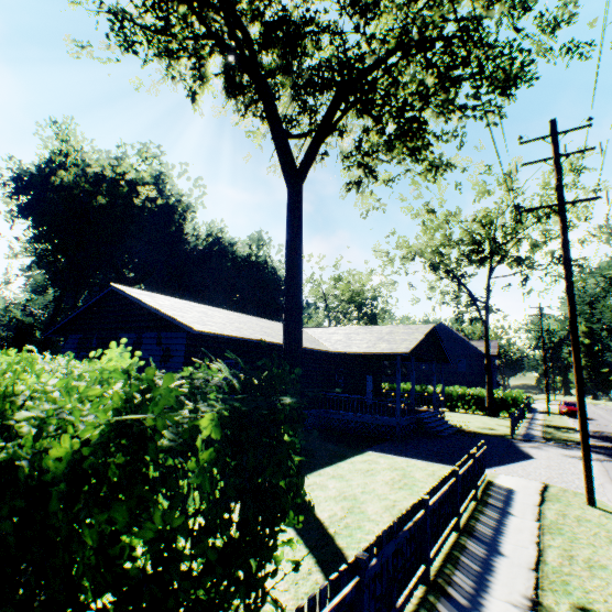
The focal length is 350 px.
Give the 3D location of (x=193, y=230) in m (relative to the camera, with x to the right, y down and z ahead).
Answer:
(-16.46, -10.99, 51.18)

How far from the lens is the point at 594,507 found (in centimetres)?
950

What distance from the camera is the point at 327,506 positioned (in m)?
8.80

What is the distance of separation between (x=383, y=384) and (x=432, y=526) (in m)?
36.4

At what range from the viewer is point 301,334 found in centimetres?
1045

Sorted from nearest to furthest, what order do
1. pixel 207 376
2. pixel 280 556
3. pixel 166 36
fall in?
pixel 280 556, pixel 207 376, pixel 166 36

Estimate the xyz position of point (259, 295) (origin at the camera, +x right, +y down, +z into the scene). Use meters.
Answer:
(-7.85, -1.75, 59.13)

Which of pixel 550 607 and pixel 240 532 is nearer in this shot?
pixel 240 532

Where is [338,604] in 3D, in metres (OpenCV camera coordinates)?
(0.31, 2.87, 3.45)

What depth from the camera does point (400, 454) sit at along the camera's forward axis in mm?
15211

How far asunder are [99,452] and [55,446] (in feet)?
1.42

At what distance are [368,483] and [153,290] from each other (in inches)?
1917

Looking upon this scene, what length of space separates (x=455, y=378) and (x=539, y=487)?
1583 inches

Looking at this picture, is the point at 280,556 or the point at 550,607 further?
the point at 550,607

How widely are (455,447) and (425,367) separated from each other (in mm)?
45147

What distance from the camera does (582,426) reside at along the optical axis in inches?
393

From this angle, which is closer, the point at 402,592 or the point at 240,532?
the point at 240,532

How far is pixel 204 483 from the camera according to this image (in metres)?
2.41

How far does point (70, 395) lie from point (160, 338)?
12696 mm

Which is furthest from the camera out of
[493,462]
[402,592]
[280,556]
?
[493,462]

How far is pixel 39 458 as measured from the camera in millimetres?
2520

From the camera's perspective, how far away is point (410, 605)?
5.20 meters

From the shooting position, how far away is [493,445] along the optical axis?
18.6 meters
